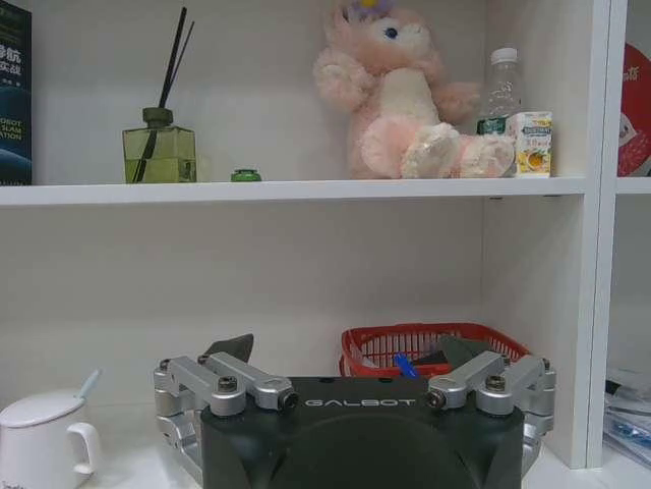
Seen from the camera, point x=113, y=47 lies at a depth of 59.9 cm.
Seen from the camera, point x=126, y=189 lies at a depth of 39.9 cm.
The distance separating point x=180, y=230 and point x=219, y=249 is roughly 6.7 cm.
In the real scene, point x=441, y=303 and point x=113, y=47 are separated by 66.0 cm, point to point.
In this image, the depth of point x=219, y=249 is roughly 64.7 cm.
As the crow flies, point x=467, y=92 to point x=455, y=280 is 30.5 cm.
